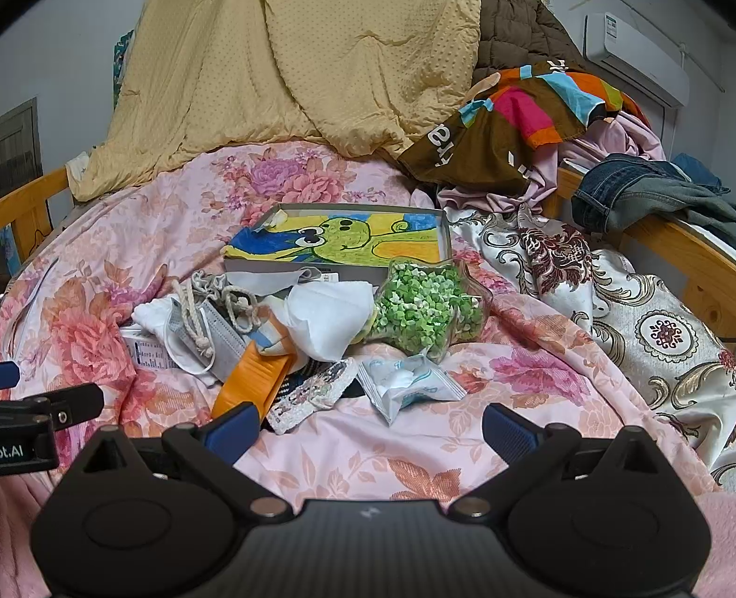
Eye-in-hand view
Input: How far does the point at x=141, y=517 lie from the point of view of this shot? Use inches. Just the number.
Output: 1.7
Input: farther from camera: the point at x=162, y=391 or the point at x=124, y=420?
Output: point at x=162, y=391
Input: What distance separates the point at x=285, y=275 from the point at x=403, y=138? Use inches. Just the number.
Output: 23.1
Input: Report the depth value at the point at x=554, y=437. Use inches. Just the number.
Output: 3.0
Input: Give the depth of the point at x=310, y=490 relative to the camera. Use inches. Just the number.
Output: 9.0
